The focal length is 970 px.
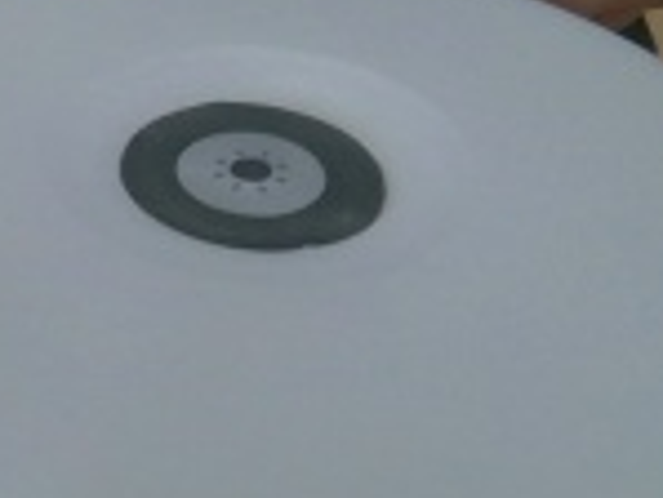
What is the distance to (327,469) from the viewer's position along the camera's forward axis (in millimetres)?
50

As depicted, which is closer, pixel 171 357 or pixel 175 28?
pixel 171 357

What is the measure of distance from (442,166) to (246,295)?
0.066 ft

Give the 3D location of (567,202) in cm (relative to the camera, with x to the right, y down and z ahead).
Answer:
(1.5, -0.3, 7.0)

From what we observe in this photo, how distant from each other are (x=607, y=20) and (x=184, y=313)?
0.326 feet

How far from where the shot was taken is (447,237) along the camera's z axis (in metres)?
0.07

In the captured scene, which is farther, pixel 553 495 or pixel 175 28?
pixel 175 28

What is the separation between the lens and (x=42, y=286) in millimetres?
55

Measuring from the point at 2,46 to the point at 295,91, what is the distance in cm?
2.3

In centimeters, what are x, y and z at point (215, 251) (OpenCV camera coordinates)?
(-0.7, 0.0, 6.0)

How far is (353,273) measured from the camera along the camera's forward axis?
0.201 ft

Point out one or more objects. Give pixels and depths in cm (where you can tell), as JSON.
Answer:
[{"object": "cylinder", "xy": [278, 464], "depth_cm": 5.0}, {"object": "small dark ring", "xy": [251, 180]}]

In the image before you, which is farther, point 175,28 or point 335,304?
point 175,28

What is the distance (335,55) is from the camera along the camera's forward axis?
80 mm

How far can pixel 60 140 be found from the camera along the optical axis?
6.6cm

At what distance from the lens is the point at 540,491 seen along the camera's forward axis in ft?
0.17

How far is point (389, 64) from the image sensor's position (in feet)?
0.26
